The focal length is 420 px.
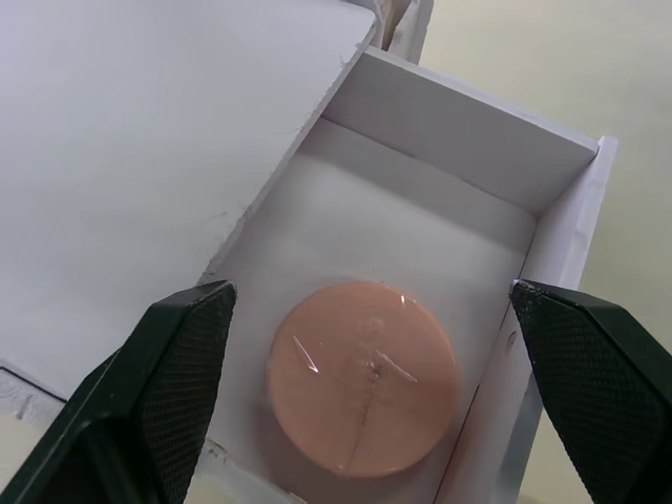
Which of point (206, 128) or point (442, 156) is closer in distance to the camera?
point (206, 128)

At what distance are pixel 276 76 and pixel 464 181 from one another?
84mm

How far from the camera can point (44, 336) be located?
0.087 meters

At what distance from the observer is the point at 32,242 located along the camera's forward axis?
0.098 metres

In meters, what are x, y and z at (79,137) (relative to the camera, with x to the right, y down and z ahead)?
(-0.070, -0.032, 0.114)

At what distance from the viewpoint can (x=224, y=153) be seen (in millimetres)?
113

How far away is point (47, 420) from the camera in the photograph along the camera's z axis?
80mm

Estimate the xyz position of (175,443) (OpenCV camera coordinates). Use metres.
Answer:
(-0.025, 0.031, 0.066)

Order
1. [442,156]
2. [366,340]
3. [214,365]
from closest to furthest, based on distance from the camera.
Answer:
[214,365] < [366,340] < [442,156]

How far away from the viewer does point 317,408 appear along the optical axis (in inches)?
4.05

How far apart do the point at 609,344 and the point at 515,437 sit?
33 mm

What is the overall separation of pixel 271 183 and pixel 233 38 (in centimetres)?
5.9

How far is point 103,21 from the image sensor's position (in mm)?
138

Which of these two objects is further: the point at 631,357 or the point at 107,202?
the point at 107,202

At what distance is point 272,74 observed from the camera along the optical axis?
0.130 metres

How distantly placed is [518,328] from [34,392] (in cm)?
11.3

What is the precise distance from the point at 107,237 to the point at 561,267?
0.118 m

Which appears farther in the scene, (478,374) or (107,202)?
(478,374)

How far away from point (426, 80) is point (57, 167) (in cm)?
11.7

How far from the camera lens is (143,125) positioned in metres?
0.117

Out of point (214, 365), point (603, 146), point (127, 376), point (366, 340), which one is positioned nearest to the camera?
point (127, 376)

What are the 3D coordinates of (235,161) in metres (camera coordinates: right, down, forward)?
(-0.026, -0.024, 0.112)

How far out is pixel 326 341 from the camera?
0.105m
